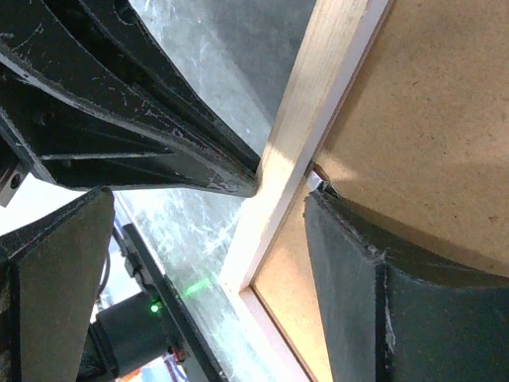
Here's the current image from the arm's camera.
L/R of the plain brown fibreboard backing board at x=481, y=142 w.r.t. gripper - Right
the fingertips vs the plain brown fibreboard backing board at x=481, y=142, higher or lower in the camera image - Lower
